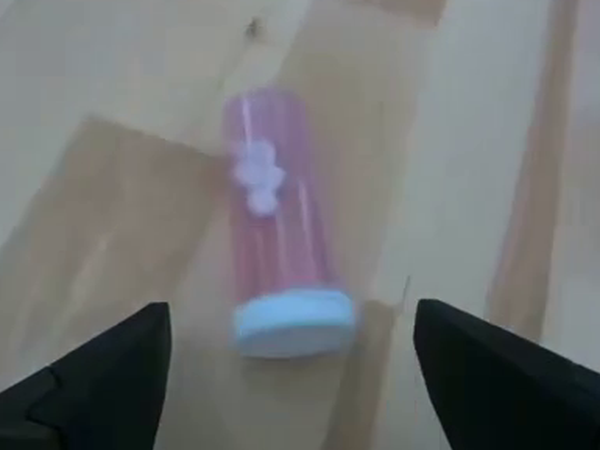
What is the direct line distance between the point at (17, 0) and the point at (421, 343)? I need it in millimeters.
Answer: approx. 169 millimetres
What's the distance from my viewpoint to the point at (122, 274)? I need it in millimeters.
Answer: approx. 130 millimetres
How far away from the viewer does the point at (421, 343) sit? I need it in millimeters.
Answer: approx. 107 millimetres
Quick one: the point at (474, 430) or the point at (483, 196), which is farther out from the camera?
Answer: the point at (483, 196)
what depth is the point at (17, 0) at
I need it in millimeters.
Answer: approx. 164 millimetres
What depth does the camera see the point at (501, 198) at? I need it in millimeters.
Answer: approx. 152 millimetres
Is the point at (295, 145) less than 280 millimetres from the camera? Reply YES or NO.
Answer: YES
